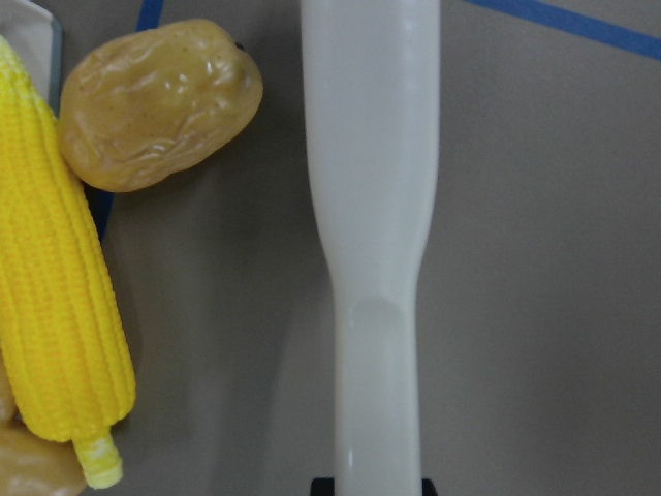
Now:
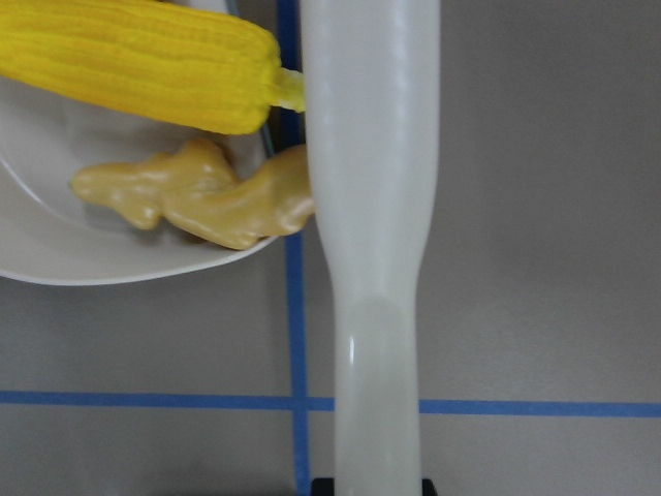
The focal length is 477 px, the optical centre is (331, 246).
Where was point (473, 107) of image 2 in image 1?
[249, 371]
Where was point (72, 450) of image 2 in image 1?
out of view
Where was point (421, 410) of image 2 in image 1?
out of view
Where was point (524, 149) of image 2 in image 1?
[288, 421]
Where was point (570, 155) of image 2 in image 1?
[329, 439]
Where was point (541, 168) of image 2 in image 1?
[301, 444]
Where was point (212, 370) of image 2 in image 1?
out of view
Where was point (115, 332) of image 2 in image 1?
out of view
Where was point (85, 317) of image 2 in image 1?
out of view
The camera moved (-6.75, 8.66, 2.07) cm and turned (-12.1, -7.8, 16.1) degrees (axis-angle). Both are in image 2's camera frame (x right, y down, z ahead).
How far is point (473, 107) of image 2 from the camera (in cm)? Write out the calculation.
In image 1: (249, 371)
Lens distortion: small
Corrected for the turn = (249, 371) rotated by (12.1, 7.8, -16.1) degrees = (338, 276)
Disparity in y = 276 - 107 = 169 px
Pixels from centre = 276 - 246 = 30 px
Depth = (focal length * move down - pixels from centre * move ahead) / disparity = (477 * 8.66 - 30 * 2.07) / 169 = (4130.82 - 62.1) / 169 = 4068.72 / 169 = 24.1 cm
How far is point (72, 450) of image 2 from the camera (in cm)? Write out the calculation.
In image 1: out of view, so can't triangulate
Depth by eye ≈ 32.9 cm
